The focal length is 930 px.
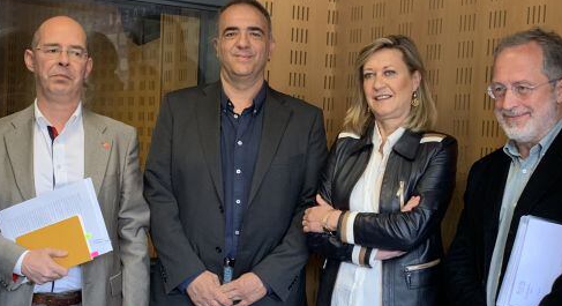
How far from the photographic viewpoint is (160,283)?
3.53 m

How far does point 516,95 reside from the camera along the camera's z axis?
2.90 m

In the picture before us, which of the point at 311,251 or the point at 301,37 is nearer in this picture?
the point at 311,251

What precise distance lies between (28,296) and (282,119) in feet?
3.74

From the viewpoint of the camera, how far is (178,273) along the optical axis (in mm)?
3388

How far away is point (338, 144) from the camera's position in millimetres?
3468

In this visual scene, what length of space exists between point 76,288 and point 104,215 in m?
0.28

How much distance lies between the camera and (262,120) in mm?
3581

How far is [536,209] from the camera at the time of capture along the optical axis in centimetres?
278

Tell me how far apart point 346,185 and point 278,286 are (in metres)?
0.45

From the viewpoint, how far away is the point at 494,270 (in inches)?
114

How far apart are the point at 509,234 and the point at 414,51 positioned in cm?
86

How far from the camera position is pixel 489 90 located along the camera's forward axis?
299cm

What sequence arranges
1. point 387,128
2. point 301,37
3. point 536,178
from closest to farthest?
point 536,178 < point 387,128 < point 301,37

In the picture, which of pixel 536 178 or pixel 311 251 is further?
pixel 311 251

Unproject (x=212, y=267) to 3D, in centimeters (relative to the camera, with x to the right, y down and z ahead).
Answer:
(-25, 43, 346)

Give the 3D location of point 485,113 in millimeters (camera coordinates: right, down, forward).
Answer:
(785, -149, 3601)

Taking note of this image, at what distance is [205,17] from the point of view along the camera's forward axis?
4.20m

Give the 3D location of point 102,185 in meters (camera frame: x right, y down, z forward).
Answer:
(-0.65, 0.12, 3.42)

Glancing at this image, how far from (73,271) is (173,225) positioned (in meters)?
0.40

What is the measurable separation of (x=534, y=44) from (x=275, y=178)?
3.58 ft

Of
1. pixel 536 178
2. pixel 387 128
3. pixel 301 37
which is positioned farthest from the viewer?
pixel 301 37
